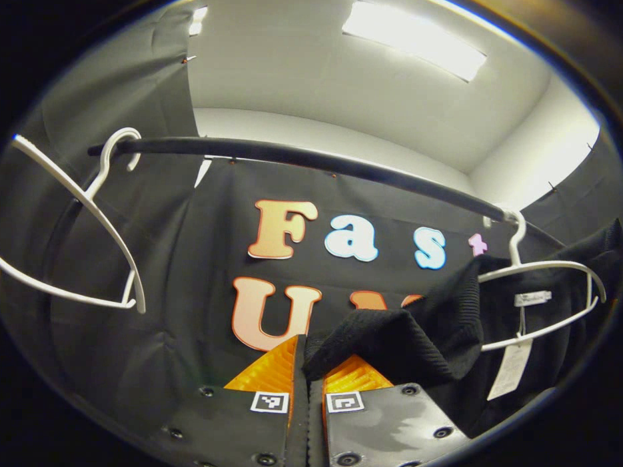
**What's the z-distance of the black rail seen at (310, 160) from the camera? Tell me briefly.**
I'd say 0.151 m.

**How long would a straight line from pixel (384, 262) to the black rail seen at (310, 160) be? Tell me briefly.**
Somewhere around 0.741 m.

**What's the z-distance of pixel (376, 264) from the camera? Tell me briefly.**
I'd say 0.800 m.

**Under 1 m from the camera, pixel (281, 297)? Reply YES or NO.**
YES.

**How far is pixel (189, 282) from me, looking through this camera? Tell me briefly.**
Pixel (189, 282) sits about 0.680 m away.

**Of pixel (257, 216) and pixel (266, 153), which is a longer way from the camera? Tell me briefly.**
Pixel (257, 216) is farther.

